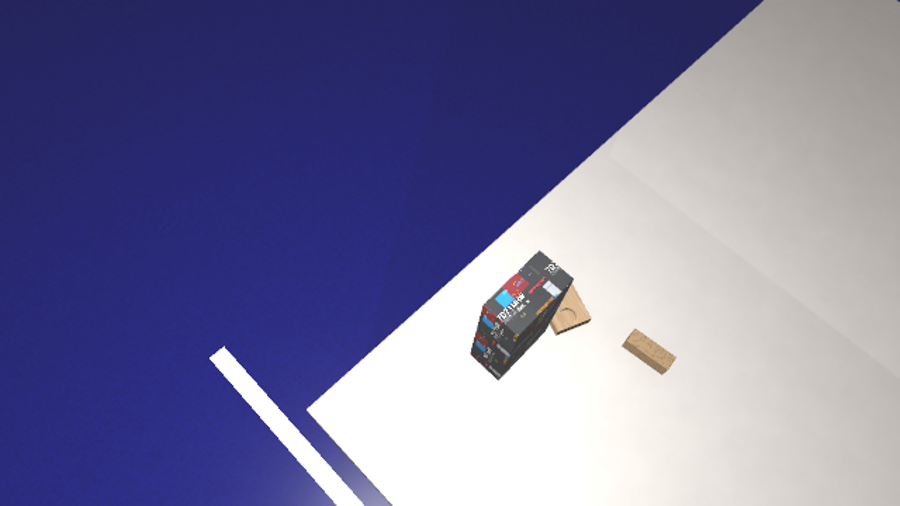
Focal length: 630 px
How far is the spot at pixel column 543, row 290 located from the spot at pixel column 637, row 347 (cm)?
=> 29
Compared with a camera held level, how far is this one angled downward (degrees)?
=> 62
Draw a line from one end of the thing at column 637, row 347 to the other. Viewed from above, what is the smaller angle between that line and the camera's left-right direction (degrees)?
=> 39
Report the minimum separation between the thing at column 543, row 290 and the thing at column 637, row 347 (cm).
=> 15
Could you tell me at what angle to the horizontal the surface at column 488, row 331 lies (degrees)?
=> 90
